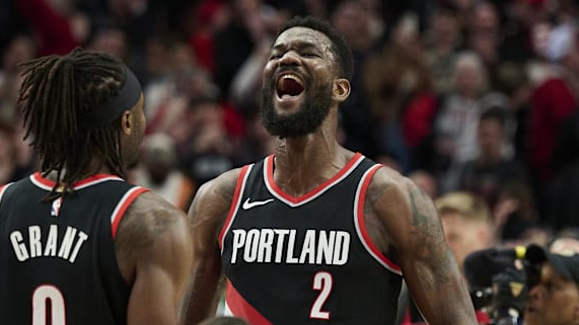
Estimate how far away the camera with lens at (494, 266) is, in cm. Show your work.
Edge pixels: (466, 279), (545, 255)
Real size: about 38.7 cm
Size in pixels = sqrt((545 - 466)^2 + (279 - 255)^2) = 83 px
Focal length: about 2500 px
Depth = focal length * real size / size in pixels = 2500 * 38.7 / 83 = 1165.7 cm
